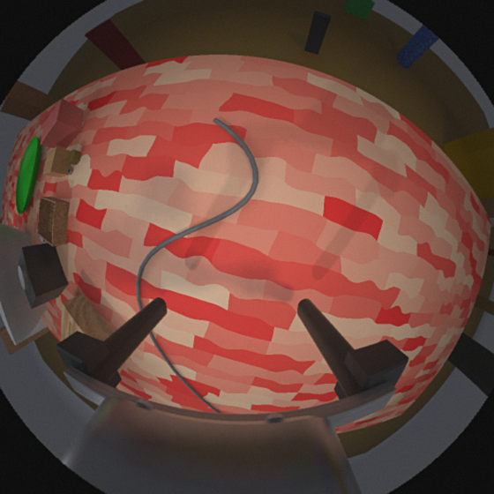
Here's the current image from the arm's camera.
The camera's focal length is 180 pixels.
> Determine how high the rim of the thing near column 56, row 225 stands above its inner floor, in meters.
0.022 meters
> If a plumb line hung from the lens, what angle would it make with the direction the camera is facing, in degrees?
8°
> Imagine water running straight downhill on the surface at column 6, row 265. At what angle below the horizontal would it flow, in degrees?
81°
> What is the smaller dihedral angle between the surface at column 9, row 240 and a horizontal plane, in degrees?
77°
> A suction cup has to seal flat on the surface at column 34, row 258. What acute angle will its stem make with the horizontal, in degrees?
0°
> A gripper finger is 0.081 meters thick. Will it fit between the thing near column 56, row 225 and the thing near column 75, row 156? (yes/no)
no
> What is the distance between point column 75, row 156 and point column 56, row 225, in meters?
0.087 meters
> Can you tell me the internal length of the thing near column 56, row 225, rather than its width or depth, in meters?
0.065 meters
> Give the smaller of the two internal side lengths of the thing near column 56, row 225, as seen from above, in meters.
0.051 meters
